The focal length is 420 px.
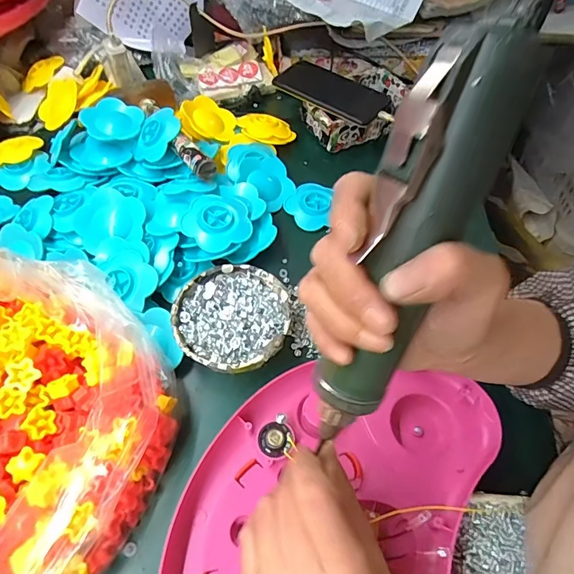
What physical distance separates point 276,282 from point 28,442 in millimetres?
257

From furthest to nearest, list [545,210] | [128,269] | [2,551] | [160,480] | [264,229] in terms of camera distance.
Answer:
1. [545,210]
2. [264,229]
3. [128,269]
4. [160,480]
5. [2,551]

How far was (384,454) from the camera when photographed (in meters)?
0.346

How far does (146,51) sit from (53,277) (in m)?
0.517

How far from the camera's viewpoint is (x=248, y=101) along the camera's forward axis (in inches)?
26.01

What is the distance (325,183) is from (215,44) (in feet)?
1.218

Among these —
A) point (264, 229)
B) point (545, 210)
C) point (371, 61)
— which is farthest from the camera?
point (545, 210)

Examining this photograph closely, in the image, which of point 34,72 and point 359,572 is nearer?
point 359,572

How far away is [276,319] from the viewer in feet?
1.390

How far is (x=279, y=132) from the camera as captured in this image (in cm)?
60.8

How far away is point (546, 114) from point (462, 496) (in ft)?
3.010

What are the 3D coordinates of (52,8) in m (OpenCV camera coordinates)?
(-0.398, -0.472, 0.705)

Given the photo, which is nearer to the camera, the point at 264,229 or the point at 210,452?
the point at 210,452

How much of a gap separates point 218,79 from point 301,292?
1.904ft

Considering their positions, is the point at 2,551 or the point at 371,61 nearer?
the point at 2,551

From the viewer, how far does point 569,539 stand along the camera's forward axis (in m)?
0.249

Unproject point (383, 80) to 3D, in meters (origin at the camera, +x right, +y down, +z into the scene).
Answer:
(0.149, -0.318, 0.641)

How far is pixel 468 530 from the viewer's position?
0.332 meters

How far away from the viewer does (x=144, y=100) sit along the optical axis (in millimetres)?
594

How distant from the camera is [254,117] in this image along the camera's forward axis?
2.013 ft

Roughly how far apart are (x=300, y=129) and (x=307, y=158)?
62 mm

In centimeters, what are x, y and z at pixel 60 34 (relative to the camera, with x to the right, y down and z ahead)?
(-38.8, -43.2, 71.2)

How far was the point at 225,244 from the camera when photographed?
465 mm
